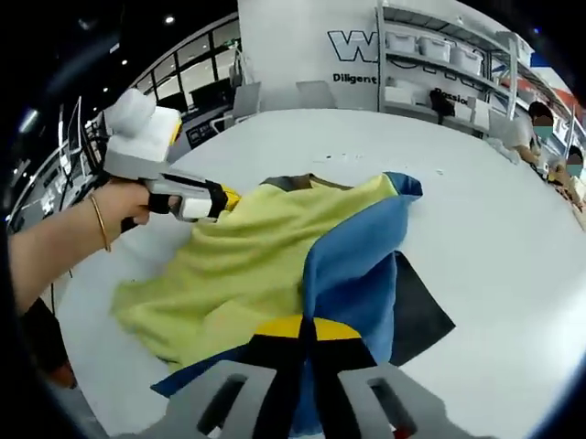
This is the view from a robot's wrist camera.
**Question:** How far does the surface at (232, 306) lie from the point of view of this shot? Answer in a sentence.
**Answer:** Seen from the camera, the surface at (232, 306) lies at a depth of 0.140 metres.

**Question:** How far does the surface at (295, 148) lie from the point of view of this shot? Answer in a sentence.
**Answer:** Seen from the camera, the surface at (295, 148) lies at a depth of 0.405 metres.

**Question:** How far does the surface at (303, 162) lie from the point of view of this shot? Answer in a sentence.
**Answer:** Seen from the camera, the surface at (303, 162) lies at a depth of 0.349 metres.

**Question:** How far does the surface at (184, 285) lie from the point of view of this shot? Answer in a sentence.
**Answer:** Seen from the camera, the surface at (184, 285) lies at a depth of 0.161 metres.

**Question:** How far does the surface at (448, 300) lie from the point of view of this shot? Answer in a sentence.
**Answer:** Seen from the camera, the surface at (448, 300) lies at a depth of 0.137 metres.

**Question:** How far does the surface at (148, 200) lie from the point of view of this shot? Answer in a sentence.
**Answer:** Seen from the camera, the surface at (148, 200) lies at a depth of 0.134 metres.

